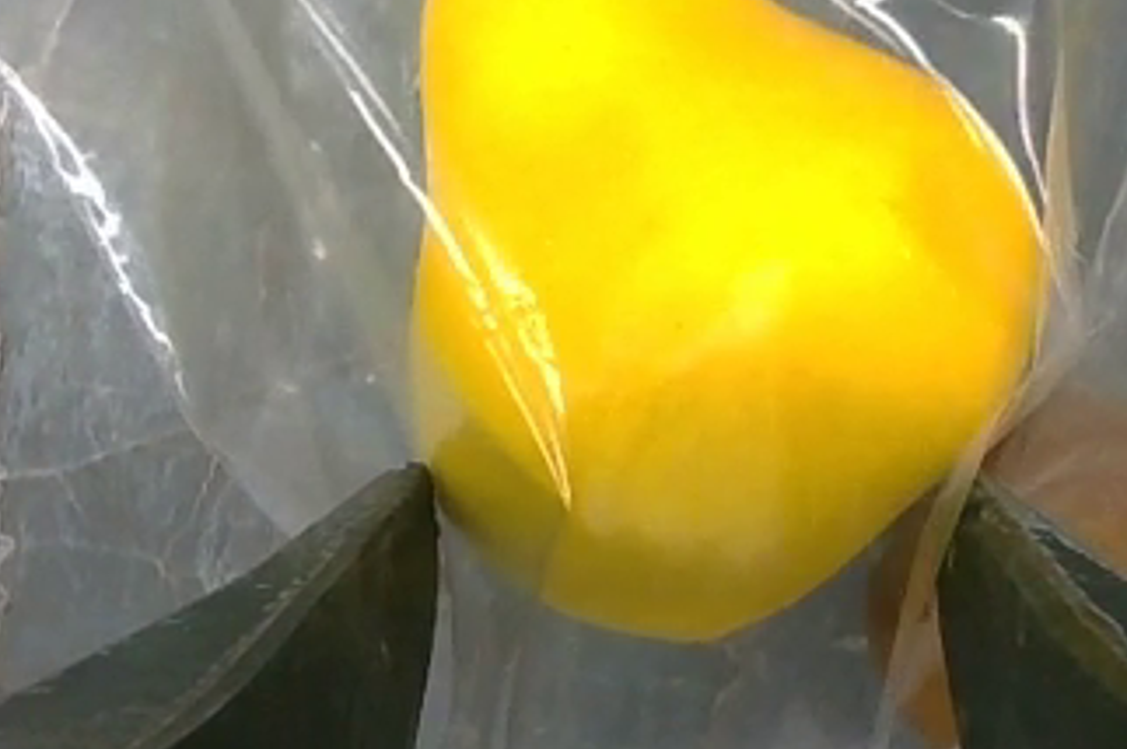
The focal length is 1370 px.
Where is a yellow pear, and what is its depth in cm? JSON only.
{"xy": [726, 295], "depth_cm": 12.9}
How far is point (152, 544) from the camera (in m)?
0.193
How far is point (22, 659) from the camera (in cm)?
19.4
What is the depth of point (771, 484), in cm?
13.2
